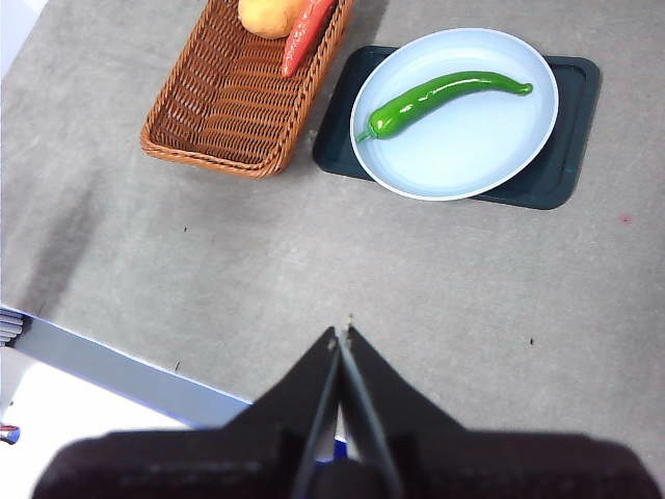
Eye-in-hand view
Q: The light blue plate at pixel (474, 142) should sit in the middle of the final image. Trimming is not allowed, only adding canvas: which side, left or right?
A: Right.
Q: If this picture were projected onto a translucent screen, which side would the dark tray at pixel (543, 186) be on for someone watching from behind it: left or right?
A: Left.
